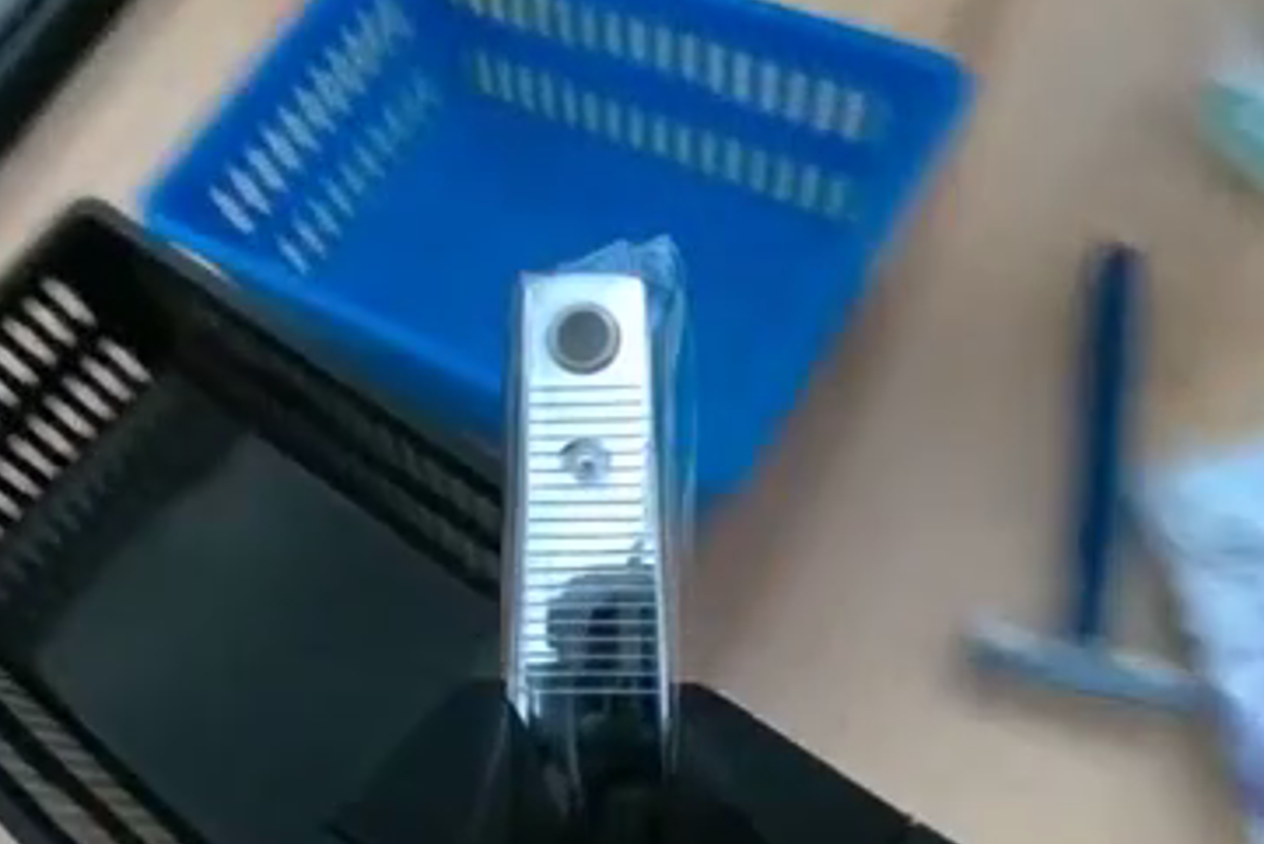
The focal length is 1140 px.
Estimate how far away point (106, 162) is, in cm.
34.9
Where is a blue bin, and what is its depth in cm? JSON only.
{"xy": [523, 99], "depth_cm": 31.7}
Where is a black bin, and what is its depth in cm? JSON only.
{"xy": [134, 551], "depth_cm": 29.0}
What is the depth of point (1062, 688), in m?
0.237
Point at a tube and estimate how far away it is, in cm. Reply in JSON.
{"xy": [1248, 506], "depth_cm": 23.4}
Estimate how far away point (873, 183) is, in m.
0.269
